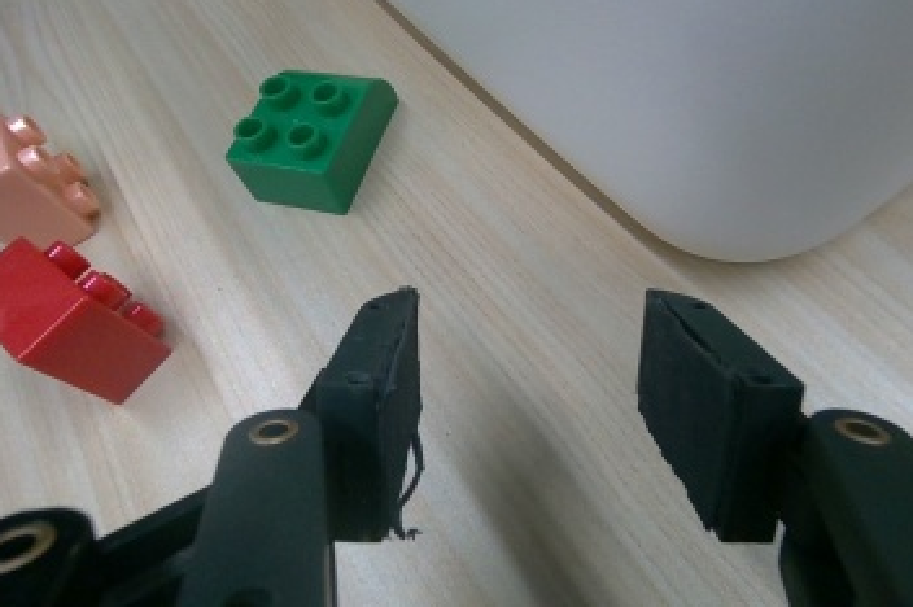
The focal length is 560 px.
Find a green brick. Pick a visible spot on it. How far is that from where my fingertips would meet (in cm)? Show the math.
Where the fingertips would meet: at (525, 338), depth ≈ 11.2 cm
Green brick: at (309, 133), depth ≈ 15.5 cm
Ahead = object depth − fingertip depth = 15.5 − 11.2 = 4.3 cm
Right of the fingertips ≈ -5.6 cm
Down from the fingertips ≈ -5.3 cm
Straight-line distance = √(ahead² + right² + down²) = √(4.3² + (-5.6)² + (-5.3)²) = 8.8 cm
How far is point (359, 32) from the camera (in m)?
0.20
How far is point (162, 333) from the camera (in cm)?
15.4
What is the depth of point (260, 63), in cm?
20.3
